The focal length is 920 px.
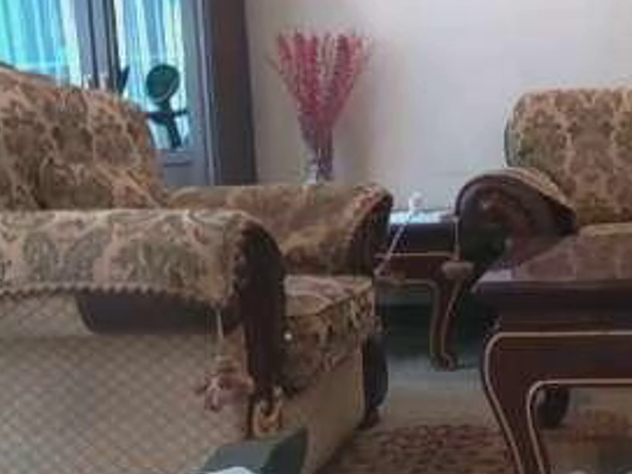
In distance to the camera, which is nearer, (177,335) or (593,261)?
(177,335)

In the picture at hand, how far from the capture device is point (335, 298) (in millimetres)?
2068

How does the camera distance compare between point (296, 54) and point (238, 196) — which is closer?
point (238, 196)

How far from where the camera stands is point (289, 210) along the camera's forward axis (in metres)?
2.537

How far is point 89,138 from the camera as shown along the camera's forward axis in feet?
7.869

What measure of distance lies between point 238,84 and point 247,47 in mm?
221

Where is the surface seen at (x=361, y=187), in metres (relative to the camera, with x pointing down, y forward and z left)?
(-0.139, 2.561, -0.131)

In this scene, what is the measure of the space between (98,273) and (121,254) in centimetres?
4.9

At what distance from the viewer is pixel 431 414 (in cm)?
263.6

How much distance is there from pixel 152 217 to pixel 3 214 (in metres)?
0.323

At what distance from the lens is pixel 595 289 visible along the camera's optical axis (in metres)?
1.616

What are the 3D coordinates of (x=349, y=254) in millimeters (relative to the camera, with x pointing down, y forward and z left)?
(44, 2388, -92)

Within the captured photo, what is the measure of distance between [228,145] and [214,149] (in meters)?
0.115

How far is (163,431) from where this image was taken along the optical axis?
1.768 meters

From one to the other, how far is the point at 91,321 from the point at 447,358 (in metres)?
1.755

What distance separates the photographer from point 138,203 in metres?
2.264

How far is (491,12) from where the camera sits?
375.8cm

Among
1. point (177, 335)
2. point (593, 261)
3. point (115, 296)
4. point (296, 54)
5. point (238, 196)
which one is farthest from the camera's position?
point (296, 54)

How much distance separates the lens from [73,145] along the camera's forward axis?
2.316m

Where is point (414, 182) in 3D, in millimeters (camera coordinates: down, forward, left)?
(-234, 3897, -426)

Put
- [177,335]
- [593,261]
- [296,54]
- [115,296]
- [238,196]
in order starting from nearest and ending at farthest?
1. [115,296]
2. [177,335]
3. [593,261]
4. [238,196]
5. [296,54]

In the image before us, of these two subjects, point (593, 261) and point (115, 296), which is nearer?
point (115, 296)

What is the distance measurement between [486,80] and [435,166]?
0.422 m
